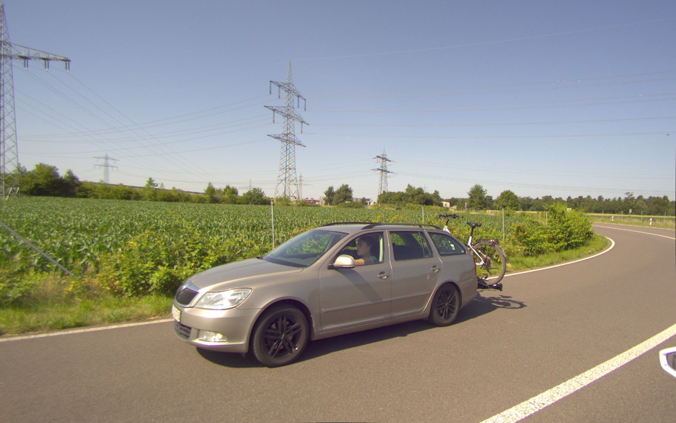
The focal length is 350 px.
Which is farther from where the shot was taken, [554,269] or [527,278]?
[554,269]

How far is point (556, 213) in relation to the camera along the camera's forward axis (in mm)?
18432

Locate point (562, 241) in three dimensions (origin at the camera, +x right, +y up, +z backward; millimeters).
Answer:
(10923, -1303, -17092)

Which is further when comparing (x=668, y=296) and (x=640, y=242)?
(x=640, y=242)

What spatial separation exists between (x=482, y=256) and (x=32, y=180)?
9997cm

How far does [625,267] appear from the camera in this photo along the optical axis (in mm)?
11245

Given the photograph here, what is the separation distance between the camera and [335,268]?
4112 millimetres

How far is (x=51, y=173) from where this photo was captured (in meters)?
78.5

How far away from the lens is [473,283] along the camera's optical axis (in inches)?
214

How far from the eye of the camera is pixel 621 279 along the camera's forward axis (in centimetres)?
896

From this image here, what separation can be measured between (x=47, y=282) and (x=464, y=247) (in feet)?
25.9

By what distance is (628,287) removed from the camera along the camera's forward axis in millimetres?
7894

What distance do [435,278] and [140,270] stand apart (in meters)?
5.35

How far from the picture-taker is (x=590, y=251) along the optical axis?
1650cm

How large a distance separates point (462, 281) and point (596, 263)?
1006 cm

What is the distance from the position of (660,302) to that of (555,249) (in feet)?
38.4

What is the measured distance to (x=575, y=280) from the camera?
874cm

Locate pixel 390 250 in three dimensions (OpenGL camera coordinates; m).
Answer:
(0.64, -0.44, -4.39)

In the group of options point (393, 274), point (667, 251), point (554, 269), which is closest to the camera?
point (393, 274)

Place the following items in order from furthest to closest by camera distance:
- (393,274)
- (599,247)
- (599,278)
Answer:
(599,247)
(599,278)
(393,274)

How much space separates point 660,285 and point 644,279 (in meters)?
0.76

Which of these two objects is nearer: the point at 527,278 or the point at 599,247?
the point at 527,278

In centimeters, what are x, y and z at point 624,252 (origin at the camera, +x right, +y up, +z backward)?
(1315, -170, -1605)
